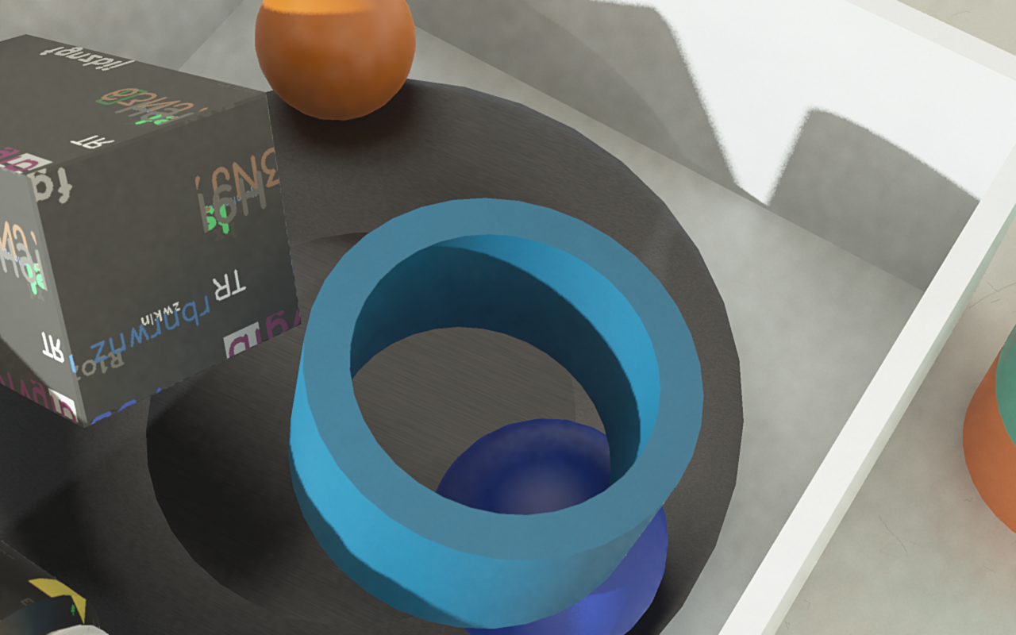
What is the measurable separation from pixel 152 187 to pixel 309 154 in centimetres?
16.7

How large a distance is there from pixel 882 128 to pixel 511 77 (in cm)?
15.5

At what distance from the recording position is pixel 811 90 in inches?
18.46

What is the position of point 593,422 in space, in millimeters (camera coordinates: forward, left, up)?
(489, -28, -34)

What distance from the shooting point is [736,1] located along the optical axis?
0.457m

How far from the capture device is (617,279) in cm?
38.0

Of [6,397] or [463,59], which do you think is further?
[463,59]

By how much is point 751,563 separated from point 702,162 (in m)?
0.146

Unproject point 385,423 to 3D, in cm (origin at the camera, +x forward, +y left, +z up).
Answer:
(49.2, 4.0, -3.5)

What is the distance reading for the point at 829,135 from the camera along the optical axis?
0.481 m

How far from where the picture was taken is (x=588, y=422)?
0.490 metres

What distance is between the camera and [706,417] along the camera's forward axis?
473 mm

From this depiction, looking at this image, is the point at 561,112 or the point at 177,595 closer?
the point at 177,595

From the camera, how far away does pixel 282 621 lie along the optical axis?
1.510ft

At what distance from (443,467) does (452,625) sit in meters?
0.113

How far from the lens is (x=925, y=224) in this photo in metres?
0.488

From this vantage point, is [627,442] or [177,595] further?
[177,595]
